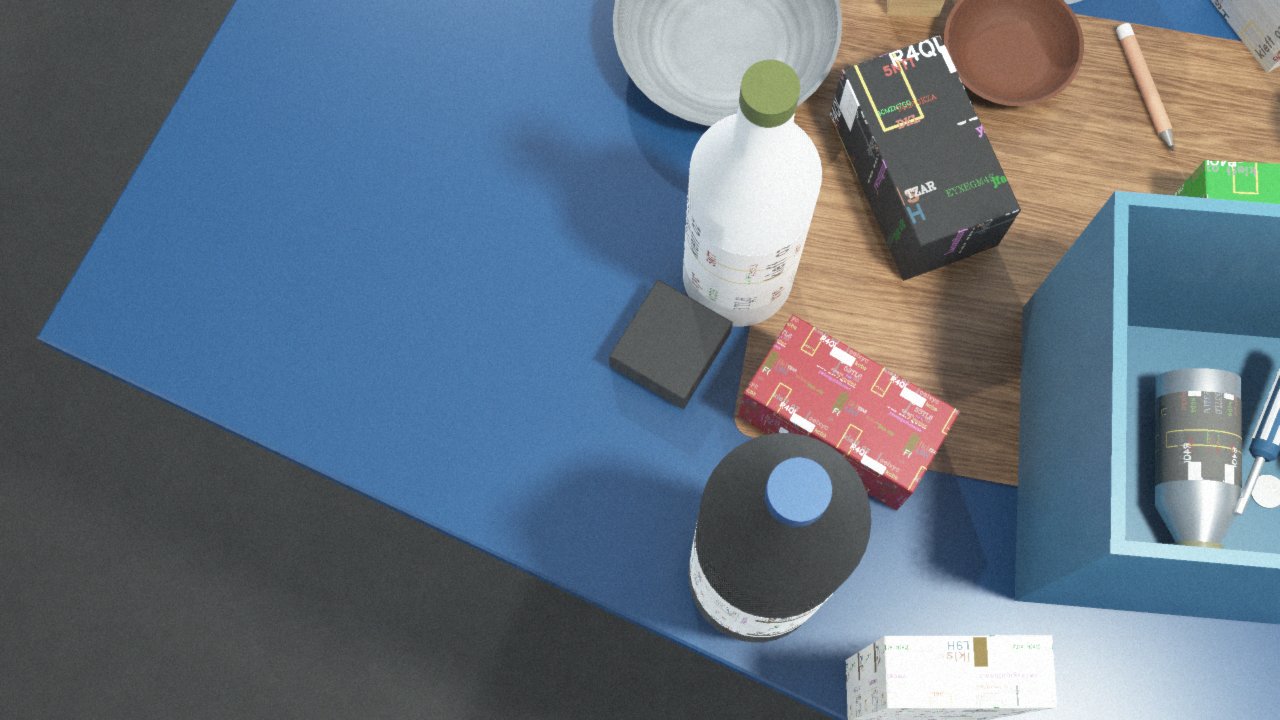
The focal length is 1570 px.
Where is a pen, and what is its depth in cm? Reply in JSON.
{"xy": [1145, 83], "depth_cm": 110.6}
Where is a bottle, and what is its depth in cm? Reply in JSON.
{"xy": [751, 200], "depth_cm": 87.1}
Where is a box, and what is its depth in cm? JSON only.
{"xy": [951, 678], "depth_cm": 84.0}
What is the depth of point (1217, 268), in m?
0.944
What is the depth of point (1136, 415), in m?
1.051
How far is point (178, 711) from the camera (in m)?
1.708
